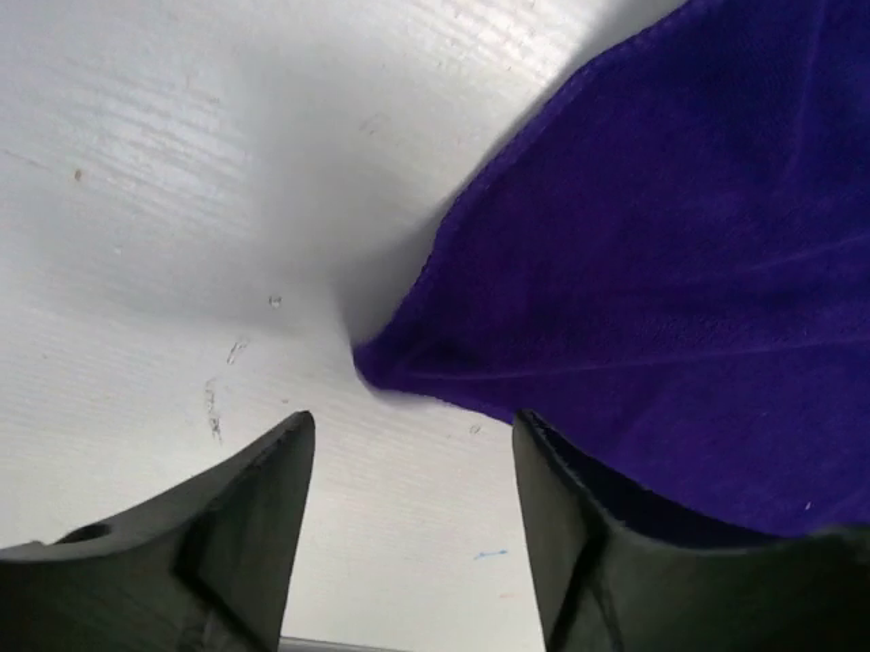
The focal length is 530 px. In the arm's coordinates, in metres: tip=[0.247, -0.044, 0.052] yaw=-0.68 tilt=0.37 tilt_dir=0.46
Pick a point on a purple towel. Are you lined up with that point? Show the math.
Purple towel: at (647, 277)
Going straight down, the gripper lands at: (399, 343)
Gap right in the picture ≈ 0.089 m
Gap up in the picture ≈ 0.019 m
Picture right, in the arm's axes = (cos(yaw), sin(yaw)) = (cos(-0.68), sin(-0.68)) = (0.778, -0.629)
Picture up, in the arm's axes = (-sin(yaw), cos(yaw)) = (0.629, 0.778)
Move = gap right × picture right + gap up × picture up = 0.089 × (0.778, -0.629) + 0.019 × (0.629, 0.778) = (0.081, -0.041) m
Target = tip + move = (0.247, -0.044) + (0.081, -0.041) = (0.328, -0.085) m
Length of the move = √(0.081² + (-0.041)²) = 0.091 m
Lined up (within 0.02 m)? 0.091 ≥ 0.02, so no
